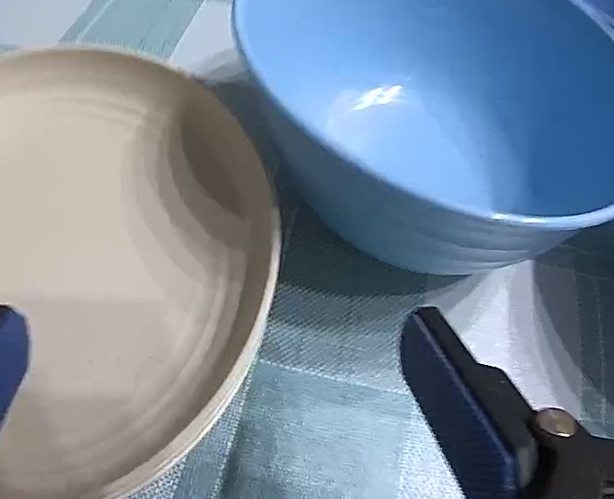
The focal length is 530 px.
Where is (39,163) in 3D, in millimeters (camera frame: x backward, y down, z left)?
(-205, -35, 115)

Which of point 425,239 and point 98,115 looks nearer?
point 425,239

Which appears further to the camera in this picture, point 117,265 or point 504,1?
point 504,1

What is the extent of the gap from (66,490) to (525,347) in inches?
7.40

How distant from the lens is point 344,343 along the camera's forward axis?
0.208 m

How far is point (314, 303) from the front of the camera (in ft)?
0.711

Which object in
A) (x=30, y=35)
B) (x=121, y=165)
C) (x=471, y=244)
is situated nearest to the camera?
(x=471, y=244)

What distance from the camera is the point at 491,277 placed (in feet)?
0.771

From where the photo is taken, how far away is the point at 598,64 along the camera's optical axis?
0.222 m

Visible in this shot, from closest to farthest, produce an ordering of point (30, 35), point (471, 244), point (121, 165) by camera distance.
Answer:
point (471, 244)
point (121, 165)
point (30, 35)

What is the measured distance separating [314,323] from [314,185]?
2.28 inches

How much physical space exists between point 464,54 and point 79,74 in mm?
200

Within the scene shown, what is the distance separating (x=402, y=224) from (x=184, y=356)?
85mm

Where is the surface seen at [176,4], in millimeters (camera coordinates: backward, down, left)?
(-298, -152, 79)

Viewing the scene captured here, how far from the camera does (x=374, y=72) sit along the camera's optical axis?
273mm

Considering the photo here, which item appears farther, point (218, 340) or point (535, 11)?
point (535, 11)

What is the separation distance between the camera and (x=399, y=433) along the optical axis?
19.1cm

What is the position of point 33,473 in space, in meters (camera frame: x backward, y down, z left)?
(-0.143, 0.076, 0.083)

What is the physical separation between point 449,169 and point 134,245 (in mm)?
160

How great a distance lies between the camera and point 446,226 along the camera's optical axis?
0.510ft

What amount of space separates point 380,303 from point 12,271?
14.9 cm

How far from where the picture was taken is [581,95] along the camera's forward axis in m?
0.231

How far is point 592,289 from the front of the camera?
241mm
